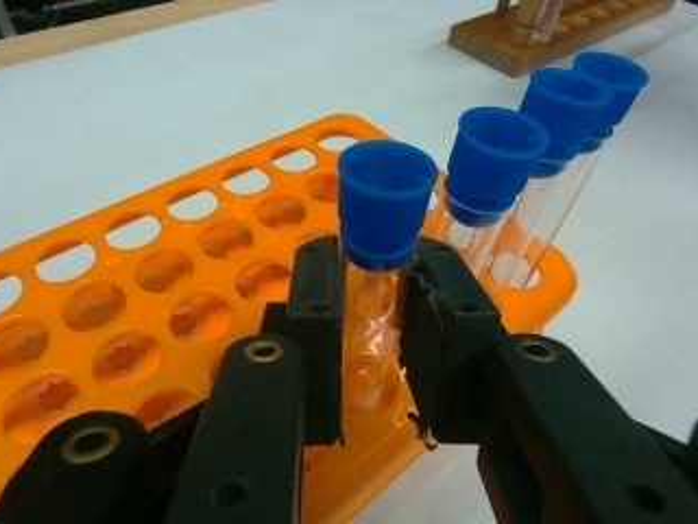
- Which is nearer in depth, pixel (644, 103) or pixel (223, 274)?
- Pixel (223, 274)
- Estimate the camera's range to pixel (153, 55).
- 33.7 cm
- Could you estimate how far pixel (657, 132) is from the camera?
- 31.4 cm
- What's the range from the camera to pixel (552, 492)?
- 5.5 cm
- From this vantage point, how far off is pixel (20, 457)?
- 10.6 cm
